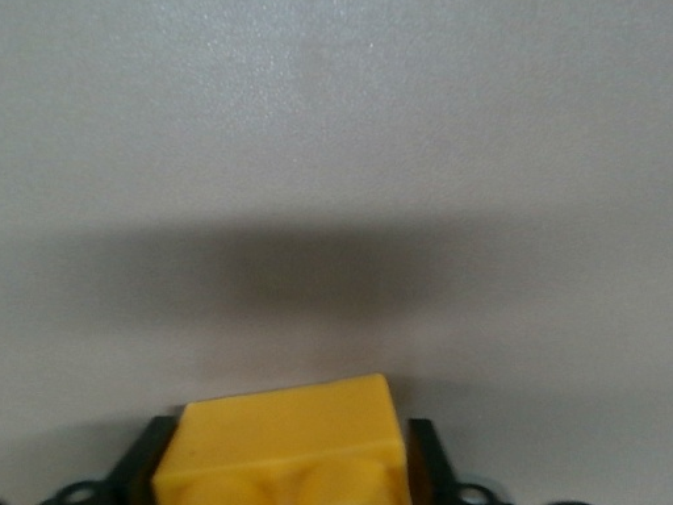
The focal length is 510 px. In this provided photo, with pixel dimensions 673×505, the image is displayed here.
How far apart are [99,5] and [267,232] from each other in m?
0.070

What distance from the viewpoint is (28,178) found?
0.135m

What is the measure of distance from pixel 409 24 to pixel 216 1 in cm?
4.9

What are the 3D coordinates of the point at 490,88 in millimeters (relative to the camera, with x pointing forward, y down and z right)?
(135, -43, 41)

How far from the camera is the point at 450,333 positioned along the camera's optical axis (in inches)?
6.06

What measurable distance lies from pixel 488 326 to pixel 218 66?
0.348ft

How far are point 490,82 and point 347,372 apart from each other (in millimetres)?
92

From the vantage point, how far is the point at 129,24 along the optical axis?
125mm

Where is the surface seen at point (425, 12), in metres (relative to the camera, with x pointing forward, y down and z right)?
(0.128, -0.061, 0.022)

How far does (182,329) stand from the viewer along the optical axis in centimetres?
14.9

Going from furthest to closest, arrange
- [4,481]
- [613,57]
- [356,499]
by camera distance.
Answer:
1. [4,481]
2. [613,57]
3. [356,499]

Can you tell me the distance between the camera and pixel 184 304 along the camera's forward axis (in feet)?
0.482

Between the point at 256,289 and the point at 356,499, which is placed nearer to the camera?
the point at 356,499

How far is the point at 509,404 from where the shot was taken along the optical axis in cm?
16.2

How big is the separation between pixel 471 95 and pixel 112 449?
15.1 cm

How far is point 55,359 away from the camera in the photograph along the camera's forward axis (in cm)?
14.9

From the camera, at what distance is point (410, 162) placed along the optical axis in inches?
5.49

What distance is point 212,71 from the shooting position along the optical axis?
0.130 meters

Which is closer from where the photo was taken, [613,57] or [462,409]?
[613,57]

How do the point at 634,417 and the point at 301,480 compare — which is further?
the point at 634,417

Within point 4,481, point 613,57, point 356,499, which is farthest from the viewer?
point 4,481

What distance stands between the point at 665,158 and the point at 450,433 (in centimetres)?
10.3

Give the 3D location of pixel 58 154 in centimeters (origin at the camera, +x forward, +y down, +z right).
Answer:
(13.3, -2.6, -7.4)
